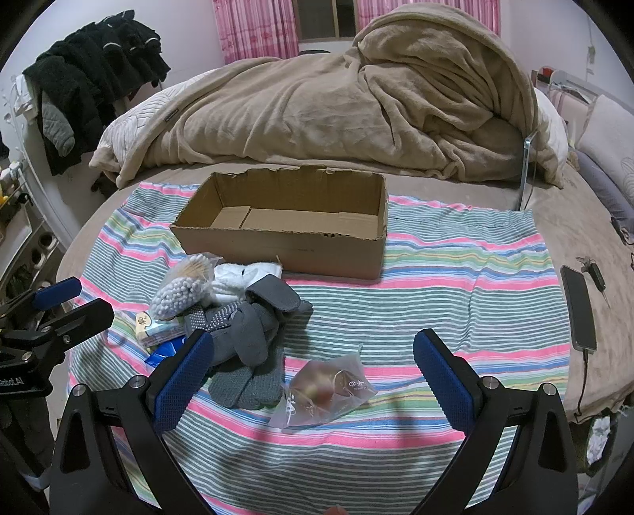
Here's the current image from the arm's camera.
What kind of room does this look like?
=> A bedroom
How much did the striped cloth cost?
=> I can't tell its price from the photo.
whether the empty open cardboard box @ (293, 234) is farther from the viewer than the spot at pixel (485, 260)
Reply YES or NO.
=> NO.
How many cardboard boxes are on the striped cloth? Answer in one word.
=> One
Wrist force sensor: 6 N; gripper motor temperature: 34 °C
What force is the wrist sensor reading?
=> 6 N
